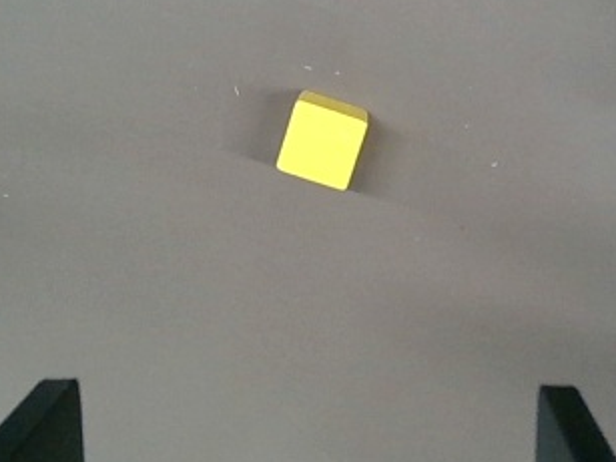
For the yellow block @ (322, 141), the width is 5.0 cm.
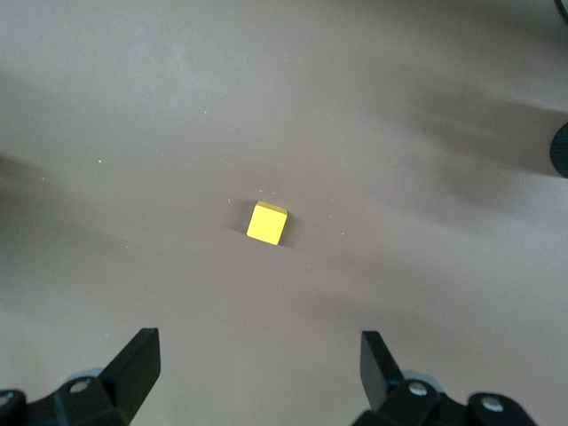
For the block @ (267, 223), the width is 5.3 cm.
